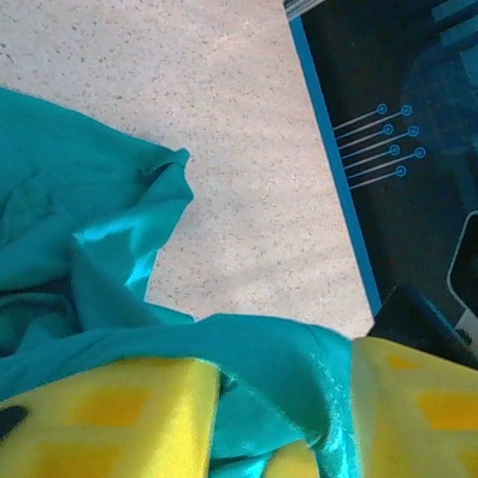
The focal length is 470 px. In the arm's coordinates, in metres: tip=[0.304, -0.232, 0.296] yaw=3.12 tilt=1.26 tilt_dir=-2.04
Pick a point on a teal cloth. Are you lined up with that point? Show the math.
Teal cloth: pixel (34, 213)
Going straight down, the gripper lands at: (247, 366)
Offset right in the image ~ 0.047 m (as if seen from straight overhead; perspective puts the point's pixel left of the landing spot)
Offset up in the image ~ 0.139 m
Image right, in the arm's axes = (cos(yaw), sin(yaw)) = (cos(3.12), sin(3.12)) = (-1.000, 0.022)
Image up, in the arm's axes = (-sin(yaw), cos(yaw)) = (-0.022, -1.000)
Move = offset right * image right + offset up * image up = 0.047 * (-1.000, 0.022) + 0.139 * (-0.022, -1.000) = (-0.050, -0.138) m
Target = tip + move = (0.304, -0.232) + (-0.050, -0.138) = (0.254, -0.370) m
Distance to move = sqrt((-0.050)**2 + (-0.138)**2) = 0.147 m
Lined up (within 0.02 m)? 0.147 >= 0.02, so no
